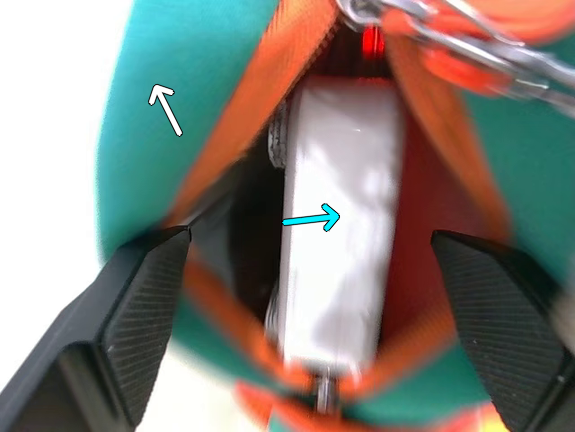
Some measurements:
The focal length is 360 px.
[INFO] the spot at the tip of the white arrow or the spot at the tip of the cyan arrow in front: the spot at the tip of the white arrow
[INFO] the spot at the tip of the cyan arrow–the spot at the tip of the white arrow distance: 52mm
